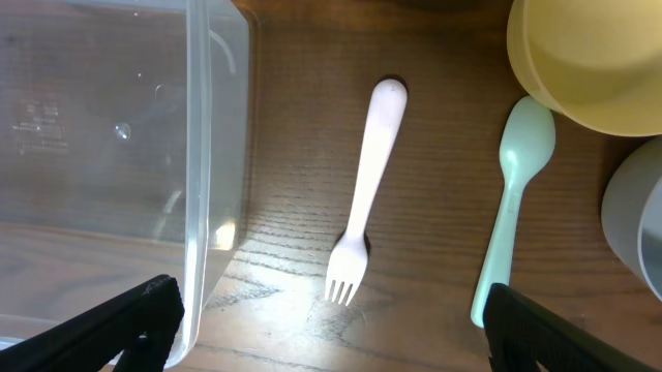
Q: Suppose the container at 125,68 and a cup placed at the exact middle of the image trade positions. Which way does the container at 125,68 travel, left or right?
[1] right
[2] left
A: 1
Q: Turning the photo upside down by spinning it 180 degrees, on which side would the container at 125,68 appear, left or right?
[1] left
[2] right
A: 2
